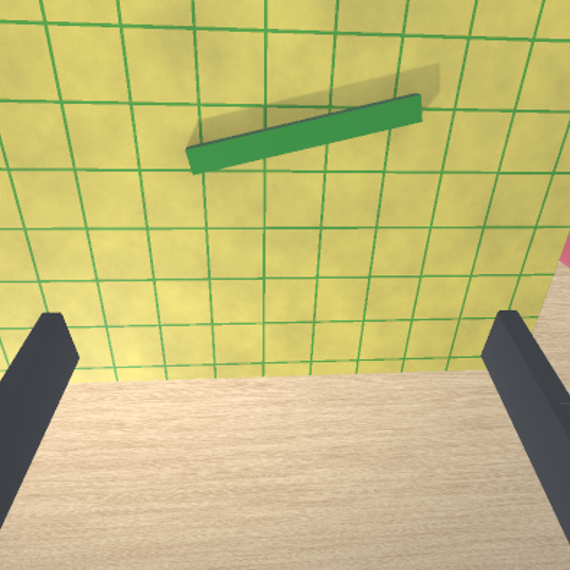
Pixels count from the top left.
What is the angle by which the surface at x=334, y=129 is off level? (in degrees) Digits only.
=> 0
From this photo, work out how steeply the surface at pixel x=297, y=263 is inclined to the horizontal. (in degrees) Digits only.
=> 0
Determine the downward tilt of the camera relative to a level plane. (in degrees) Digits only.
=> 60
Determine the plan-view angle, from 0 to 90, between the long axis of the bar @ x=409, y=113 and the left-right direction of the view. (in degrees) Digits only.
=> 12
